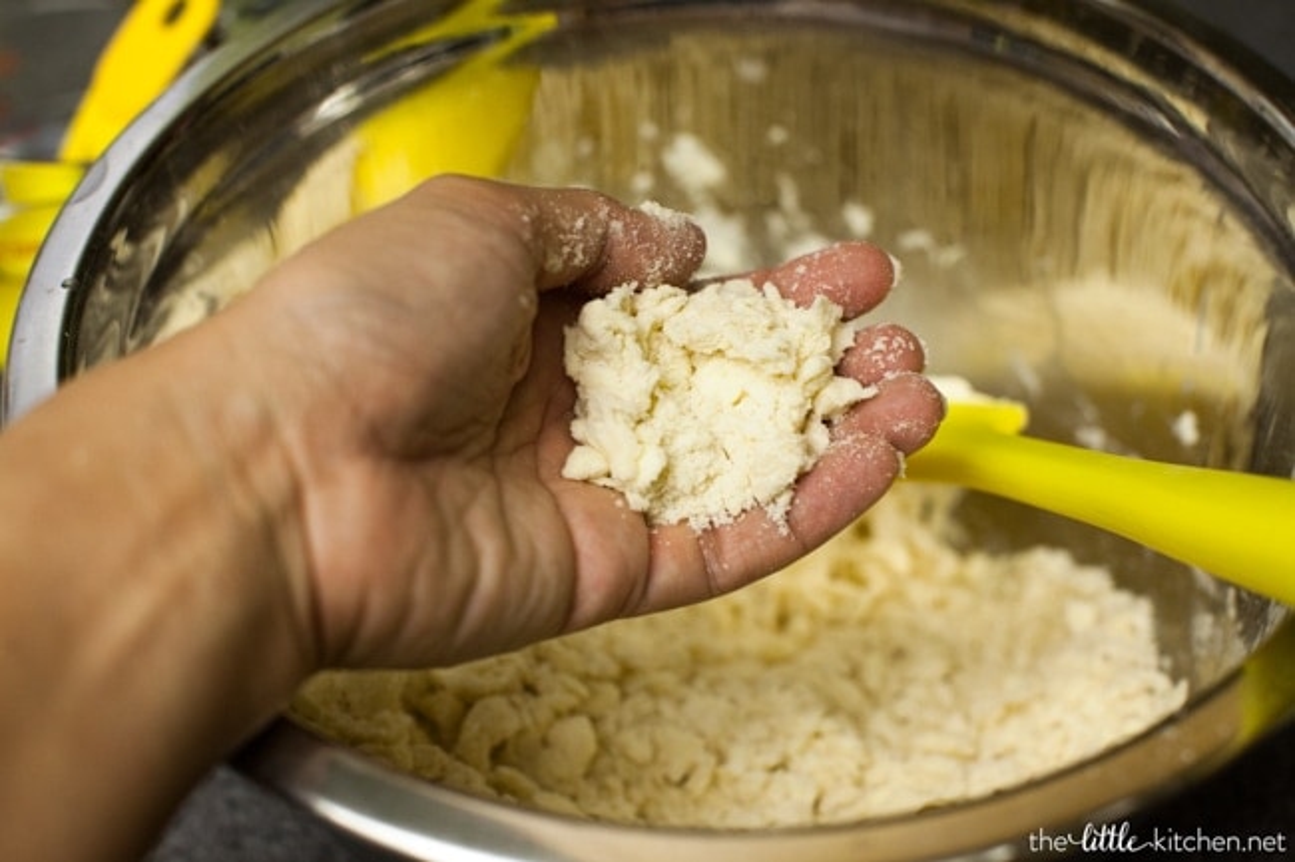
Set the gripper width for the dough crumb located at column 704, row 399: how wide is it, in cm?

6.5 cm

